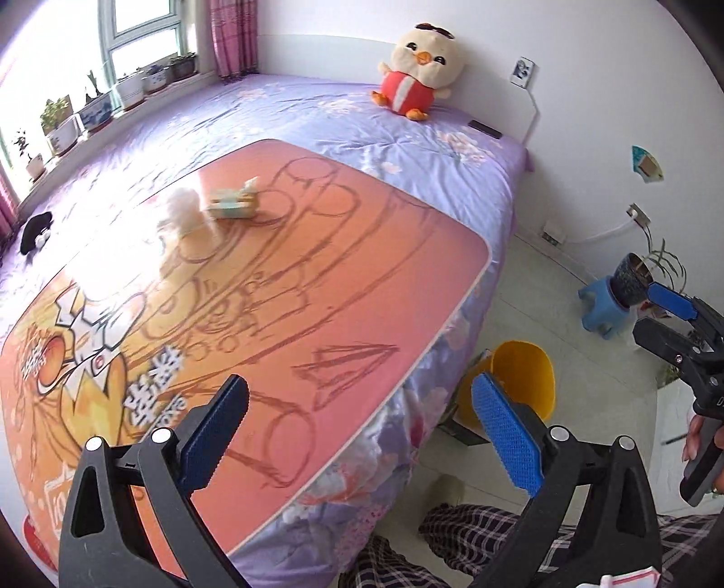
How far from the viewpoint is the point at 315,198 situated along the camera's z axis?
27.9cm

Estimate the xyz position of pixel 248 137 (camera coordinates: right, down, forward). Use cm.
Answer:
(-43.5, -62.0, 88.3)

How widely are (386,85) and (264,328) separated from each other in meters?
1.25

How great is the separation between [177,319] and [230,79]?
1.98 metres

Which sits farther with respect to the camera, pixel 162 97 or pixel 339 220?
pixel 162 97

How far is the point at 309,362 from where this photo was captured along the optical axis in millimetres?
176

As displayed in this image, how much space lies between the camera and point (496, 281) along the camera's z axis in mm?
622

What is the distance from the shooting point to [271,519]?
0.378 ft

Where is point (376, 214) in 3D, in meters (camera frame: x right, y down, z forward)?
(0.016, -0.083, 0.270)

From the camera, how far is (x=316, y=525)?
278 mm

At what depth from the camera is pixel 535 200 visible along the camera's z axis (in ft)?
3.94

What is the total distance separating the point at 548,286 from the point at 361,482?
1396 mm

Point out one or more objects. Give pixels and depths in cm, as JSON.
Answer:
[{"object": "yellow bin", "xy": [527, 375], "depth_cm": 66.5}, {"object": "crumpled white wrapper", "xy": [183, 206], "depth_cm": 21.9}, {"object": "small carton", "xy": [233, 203], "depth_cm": 23.8}]

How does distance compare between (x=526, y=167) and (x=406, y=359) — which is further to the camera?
(x=526, y=167)

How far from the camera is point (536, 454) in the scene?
0.06m

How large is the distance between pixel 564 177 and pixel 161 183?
173.8 centimetres

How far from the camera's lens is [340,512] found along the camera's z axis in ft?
0.98

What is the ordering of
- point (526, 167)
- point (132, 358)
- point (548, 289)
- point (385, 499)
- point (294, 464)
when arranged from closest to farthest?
point (294, 464)
point (132, 358)
point (385, 499)
point (526, 167)
point (548, 289)
